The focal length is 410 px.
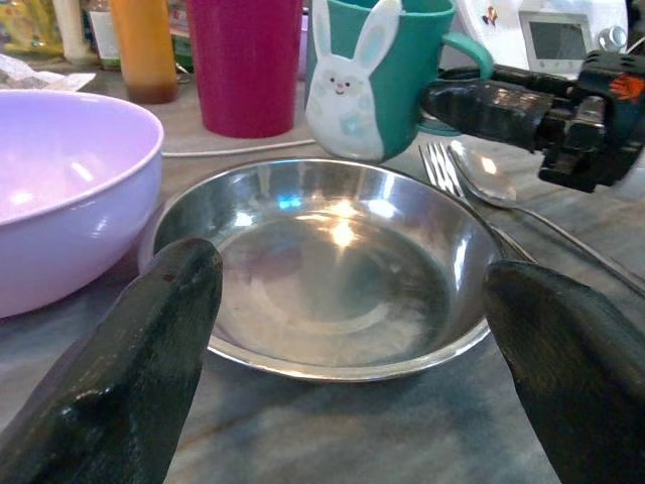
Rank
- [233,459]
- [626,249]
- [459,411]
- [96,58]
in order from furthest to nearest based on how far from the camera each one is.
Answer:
[96,58]
[626,249]
[459,411]
[233,459]

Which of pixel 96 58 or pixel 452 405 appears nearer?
pixel 452 405

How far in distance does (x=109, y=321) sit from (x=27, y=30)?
59.3cm

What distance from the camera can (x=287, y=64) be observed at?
1.119 ft

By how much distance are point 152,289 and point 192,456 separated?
0.087 metres

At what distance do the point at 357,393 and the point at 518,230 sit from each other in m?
0.163

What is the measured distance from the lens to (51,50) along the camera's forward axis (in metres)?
0.499

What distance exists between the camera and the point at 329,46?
217 mm

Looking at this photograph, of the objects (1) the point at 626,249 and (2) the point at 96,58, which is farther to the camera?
(2) the point at 96,58

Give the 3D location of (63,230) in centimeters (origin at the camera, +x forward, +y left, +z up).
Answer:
(13.3, 8.6, 0.4)

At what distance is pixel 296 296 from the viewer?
192mm

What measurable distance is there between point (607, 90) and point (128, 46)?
384 millimetres

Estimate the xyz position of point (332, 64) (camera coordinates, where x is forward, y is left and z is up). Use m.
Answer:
(0.220, -0.003, 0.096)

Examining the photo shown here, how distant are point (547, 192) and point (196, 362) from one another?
0.998 ft

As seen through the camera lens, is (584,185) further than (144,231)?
Yes

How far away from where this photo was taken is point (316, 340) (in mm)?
171

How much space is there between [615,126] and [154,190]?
0.204m

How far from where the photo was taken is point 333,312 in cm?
18.6

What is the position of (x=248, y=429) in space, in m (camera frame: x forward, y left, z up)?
(0.140, 0.027, -0.064)

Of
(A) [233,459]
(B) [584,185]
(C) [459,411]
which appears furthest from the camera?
(B) [584,185]

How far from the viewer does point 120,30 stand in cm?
37.0

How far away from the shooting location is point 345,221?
0.771ft

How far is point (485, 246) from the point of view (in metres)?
0.192
